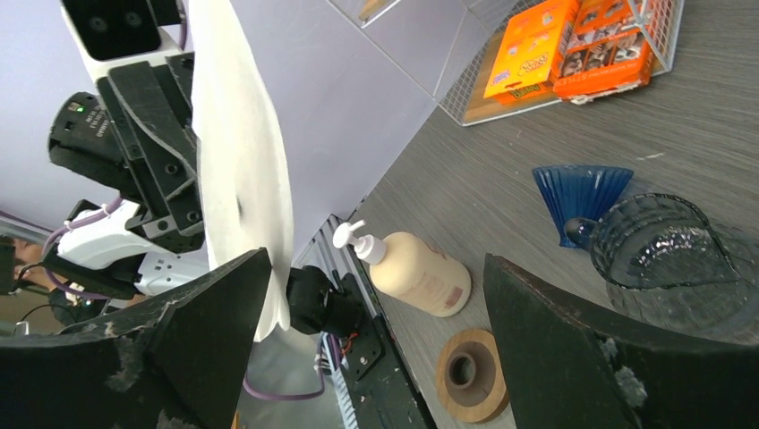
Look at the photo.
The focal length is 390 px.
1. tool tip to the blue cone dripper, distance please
~0.294 meters
